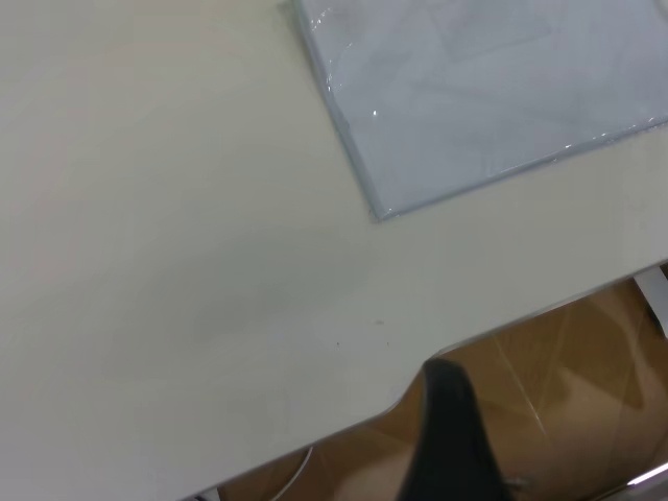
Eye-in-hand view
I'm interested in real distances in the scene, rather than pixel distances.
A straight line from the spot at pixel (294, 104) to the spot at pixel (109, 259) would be 19.7 cm long.
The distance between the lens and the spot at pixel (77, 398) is 45.2 cm.
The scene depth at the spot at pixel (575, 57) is 55.7 cm.
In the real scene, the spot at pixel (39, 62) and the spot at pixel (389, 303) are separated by 36.6 cm, point to point.
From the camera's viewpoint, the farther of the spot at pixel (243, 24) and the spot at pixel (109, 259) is the spot at pixel (243, 24).
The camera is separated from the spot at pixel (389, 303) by 47.9 cm.
